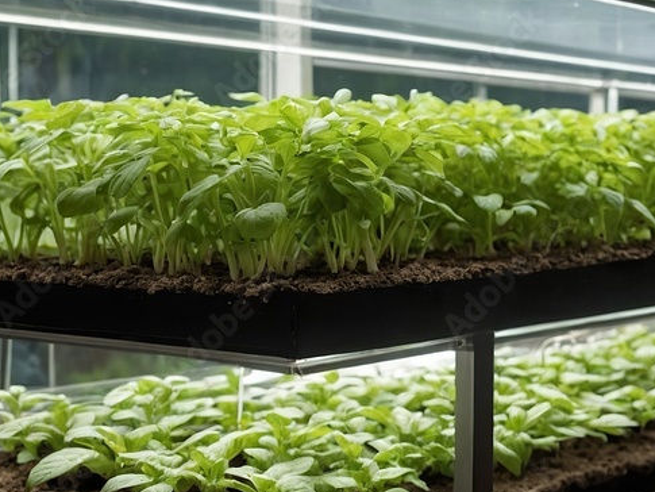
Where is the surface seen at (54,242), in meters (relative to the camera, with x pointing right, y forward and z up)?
(-0.67, 2.93, 0.01)

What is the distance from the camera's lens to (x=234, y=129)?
2269mm

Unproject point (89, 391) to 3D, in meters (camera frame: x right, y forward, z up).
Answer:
(-0.62, 3.07, -0.38)

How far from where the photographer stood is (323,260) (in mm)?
2352

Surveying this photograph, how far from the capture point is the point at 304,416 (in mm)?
2894

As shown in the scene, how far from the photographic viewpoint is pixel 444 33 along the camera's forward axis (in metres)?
2.99

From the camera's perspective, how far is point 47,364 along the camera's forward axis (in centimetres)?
423

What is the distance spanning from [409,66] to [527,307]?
119 centimetres

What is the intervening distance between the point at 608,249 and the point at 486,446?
2.57 feet

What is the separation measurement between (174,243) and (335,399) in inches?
33.6

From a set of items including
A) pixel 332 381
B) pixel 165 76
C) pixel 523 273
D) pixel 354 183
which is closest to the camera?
pixel 354 183

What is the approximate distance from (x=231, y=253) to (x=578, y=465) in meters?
1.16

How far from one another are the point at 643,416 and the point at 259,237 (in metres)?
1.59

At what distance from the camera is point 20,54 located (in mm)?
3875

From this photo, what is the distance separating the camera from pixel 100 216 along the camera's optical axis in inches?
98.0

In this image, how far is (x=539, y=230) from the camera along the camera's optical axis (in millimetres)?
2758

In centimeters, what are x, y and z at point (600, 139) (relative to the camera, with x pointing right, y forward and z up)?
(72, 307, 28)

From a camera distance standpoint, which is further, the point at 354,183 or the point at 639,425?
the point at 639,425

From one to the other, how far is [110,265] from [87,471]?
0.47 metres

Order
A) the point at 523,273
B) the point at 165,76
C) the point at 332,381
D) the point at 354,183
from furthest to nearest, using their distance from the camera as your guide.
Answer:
1. the point at 165,76
2. the point at 332,381
3. the point at 523,273
4. the point at 354,183

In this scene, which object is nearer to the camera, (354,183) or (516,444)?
(354,183)

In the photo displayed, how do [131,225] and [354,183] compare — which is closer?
[354,183]

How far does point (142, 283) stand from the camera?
2.25m
